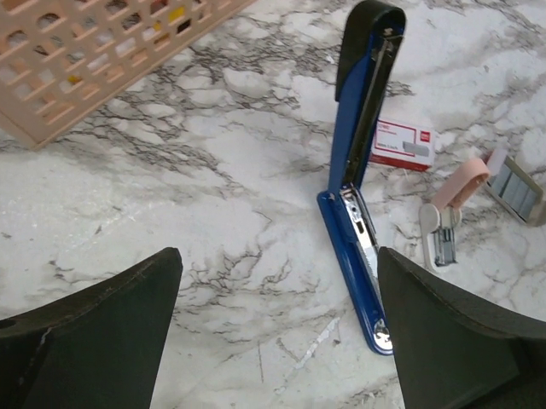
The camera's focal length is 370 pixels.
Q: Tell me the gap between the fingertips and the stapler at (376, 19). (Unit: millimetres)
A: 132 millimeters
Q: By how much, and which way, is the red-and-white box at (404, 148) off to the side of the gripper? (Unit: millimetres)
A: 107 millimeters right
Q: How much further along its pointing direction must the tool tip go to reach the level of the red-and-white box? (Unit: millimetres)
A: 174 millimeters
